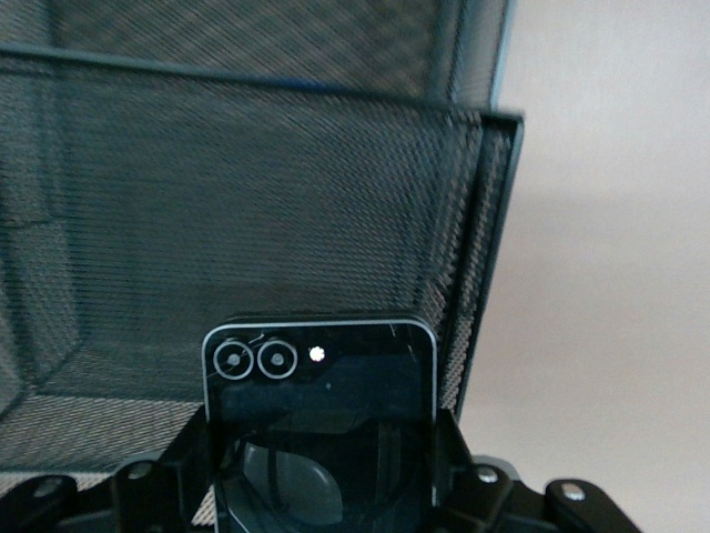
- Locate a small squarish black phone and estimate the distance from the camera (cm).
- (320, 401), 14 centimeters
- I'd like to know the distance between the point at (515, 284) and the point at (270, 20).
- about 26 centimeters
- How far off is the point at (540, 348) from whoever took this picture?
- about 36 centimeters
